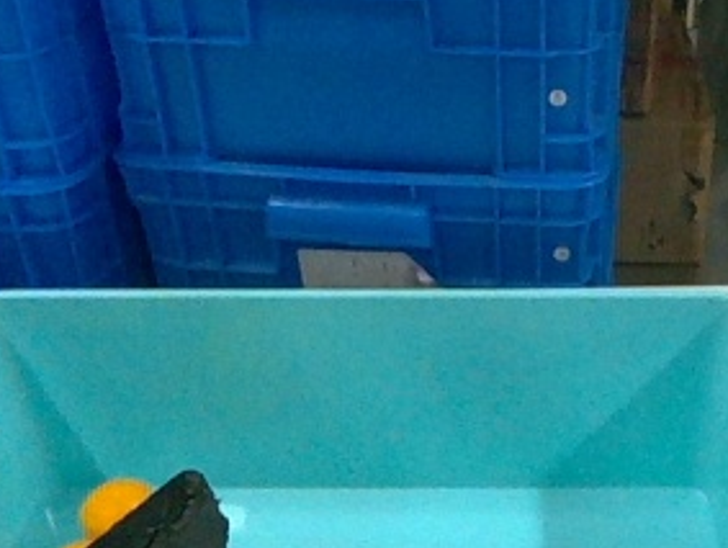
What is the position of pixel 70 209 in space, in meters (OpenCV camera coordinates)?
(-0.177, -0.040, 0.681)

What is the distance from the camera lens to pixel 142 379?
451mm

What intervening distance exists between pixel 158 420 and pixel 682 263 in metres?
0.766

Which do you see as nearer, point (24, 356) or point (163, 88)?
point (24, 356)

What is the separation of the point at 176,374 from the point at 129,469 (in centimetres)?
5.6

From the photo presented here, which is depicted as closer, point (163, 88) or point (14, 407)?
point (14, 407)

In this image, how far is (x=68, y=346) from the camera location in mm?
448

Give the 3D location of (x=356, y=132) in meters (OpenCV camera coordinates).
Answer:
(-0.004, -0.087, 0.649)

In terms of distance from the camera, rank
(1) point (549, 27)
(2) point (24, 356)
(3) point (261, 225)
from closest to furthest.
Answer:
(2) point (24, 356), (1) point (549, 27), (3) point (261, 225)

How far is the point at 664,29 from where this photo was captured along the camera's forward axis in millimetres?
1182

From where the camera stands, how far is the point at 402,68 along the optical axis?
0.618 metres

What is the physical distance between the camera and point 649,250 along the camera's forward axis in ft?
3.589

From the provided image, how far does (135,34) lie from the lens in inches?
25.61

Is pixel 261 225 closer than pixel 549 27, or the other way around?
pixel 549 27

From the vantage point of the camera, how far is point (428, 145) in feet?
2.106

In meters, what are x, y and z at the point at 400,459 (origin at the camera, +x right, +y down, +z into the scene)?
(0.016, 0.081, 0.455)

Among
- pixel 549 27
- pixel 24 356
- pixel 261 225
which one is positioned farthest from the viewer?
pixel 261 225

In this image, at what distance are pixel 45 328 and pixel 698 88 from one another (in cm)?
82.2

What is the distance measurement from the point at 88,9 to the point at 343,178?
0.185 meters

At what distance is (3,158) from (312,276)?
19.7 centimetres

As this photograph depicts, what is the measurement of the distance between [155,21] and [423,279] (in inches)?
8.87

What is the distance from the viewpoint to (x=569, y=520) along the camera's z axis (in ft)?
1.428

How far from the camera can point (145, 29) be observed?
64.6 cm
